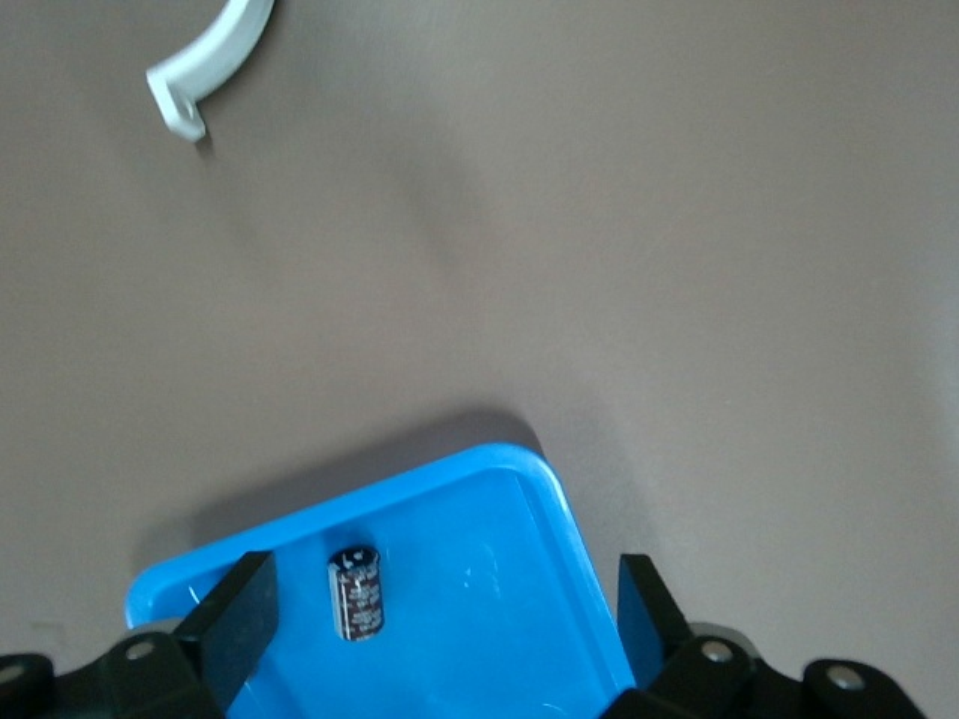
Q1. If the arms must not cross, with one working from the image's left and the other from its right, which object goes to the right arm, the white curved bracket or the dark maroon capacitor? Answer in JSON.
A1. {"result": "the dark maroon capacitor"}

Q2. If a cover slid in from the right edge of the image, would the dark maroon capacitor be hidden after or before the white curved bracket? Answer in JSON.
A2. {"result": "before"}

